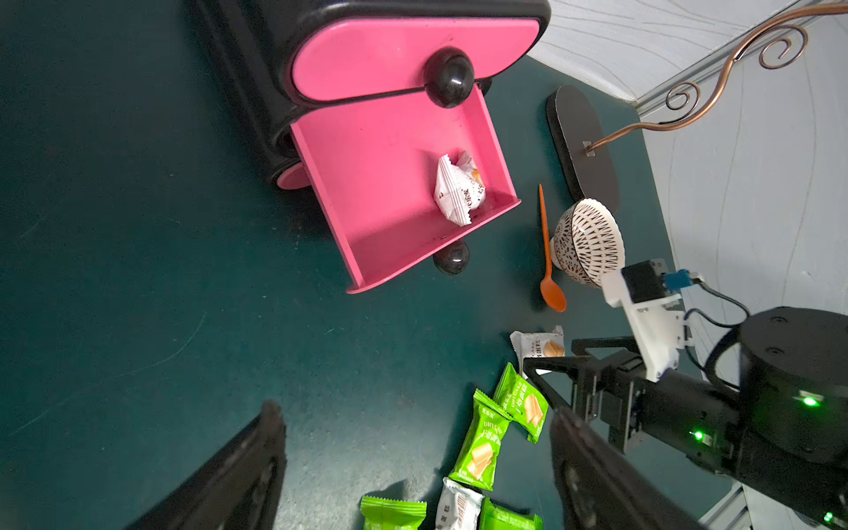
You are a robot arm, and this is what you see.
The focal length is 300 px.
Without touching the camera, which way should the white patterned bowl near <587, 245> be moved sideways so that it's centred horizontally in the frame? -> Left.
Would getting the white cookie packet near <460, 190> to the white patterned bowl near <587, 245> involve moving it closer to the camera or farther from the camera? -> Farther.
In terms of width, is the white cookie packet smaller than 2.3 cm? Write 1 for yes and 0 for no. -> 0
